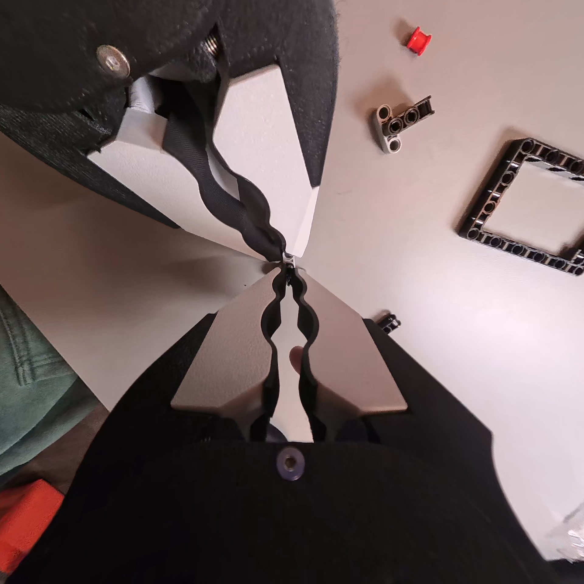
Q: Determine whether the spot at pixel 553,71 is located at a distance greater than 30 cm from the camera.
A: no
Q: Depth to the spot at pixel 27,448, please. Tell me briefly.
A: 24.8 cm or so.
Q: Give the 3D distance separating the spot at pixel 491,146 and the spot at pixel 430,69. Tell me briefly.
A: Estimated: 5.4 cm.
